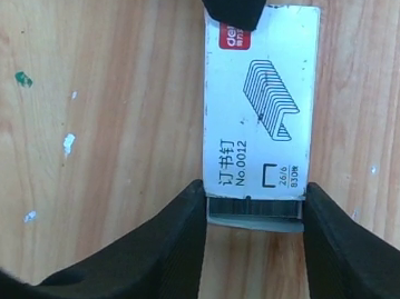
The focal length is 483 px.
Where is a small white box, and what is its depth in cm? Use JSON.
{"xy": [262, 109], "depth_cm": 13.4}
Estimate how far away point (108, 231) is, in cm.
15.3
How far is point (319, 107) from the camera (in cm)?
15.4
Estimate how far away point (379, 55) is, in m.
0.155
